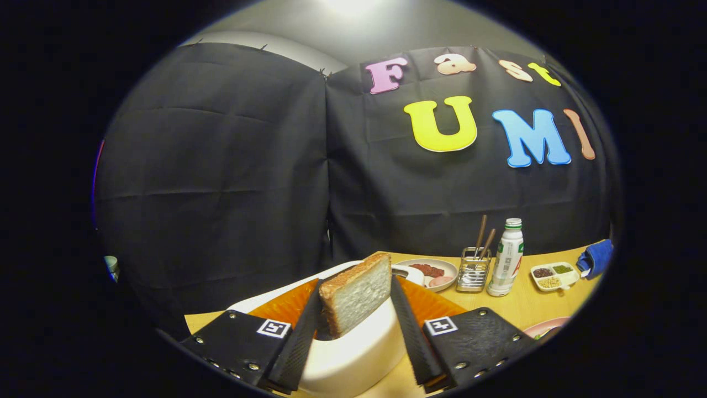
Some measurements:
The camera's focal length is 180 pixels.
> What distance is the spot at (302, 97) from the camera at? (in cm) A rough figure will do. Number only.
82
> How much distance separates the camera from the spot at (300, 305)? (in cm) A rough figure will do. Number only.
9
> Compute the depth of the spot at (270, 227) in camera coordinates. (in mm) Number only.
671
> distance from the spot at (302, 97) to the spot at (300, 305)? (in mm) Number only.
1109
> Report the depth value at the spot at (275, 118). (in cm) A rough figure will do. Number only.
70
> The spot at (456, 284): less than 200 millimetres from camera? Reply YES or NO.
NO
